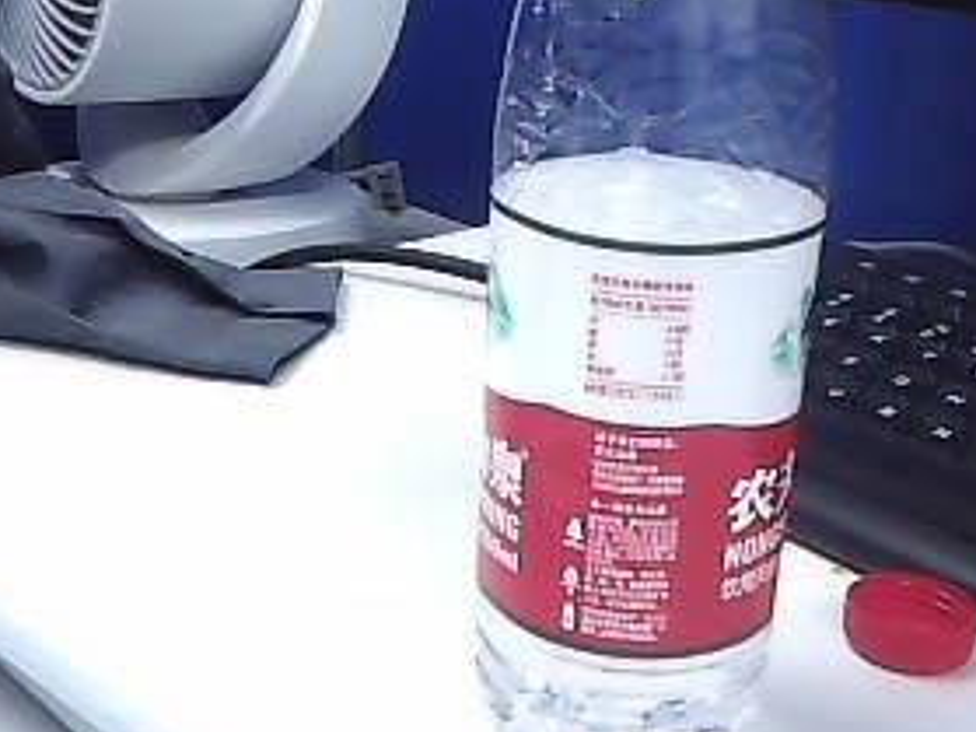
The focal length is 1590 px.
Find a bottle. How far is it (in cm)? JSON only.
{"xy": [666, 96], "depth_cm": 28.8}
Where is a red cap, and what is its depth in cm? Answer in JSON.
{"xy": [914, 621], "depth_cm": 39.5}
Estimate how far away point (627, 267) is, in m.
0.300
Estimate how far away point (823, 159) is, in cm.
30.1
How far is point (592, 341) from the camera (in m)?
0.308
